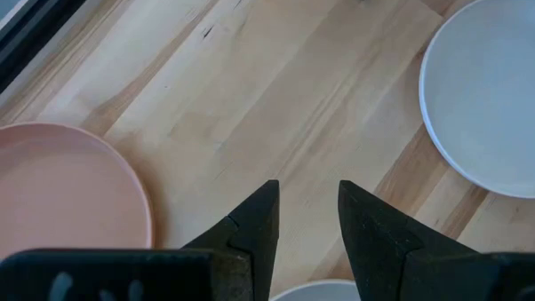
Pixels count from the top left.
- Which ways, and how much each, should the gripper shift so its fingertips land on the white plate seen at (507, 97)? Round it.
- Right by 20 cm; up by 0 cm; forward by 18 cm
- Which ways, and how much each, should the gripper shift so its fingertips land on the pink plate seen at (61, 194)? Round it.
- Left by 21 cm; down by 7 cm; forward by 12 cm
